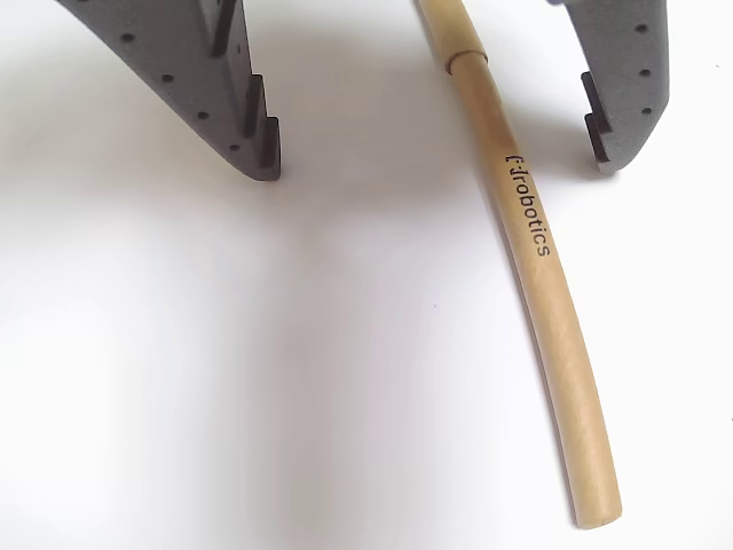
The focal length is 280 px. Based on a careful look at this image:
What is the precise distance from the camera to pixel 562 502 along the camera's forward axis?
0.085 m

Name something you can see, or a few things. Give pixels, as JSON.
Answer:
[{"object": "pen", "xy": [540, 252]}]

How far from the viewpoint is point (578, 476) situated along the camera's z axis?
83 mm

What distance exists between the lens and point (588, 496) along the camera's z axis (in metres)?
0.081

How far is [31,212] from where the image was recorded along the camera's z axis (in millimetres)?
109

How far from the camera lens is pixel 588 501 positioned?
8.1 cm
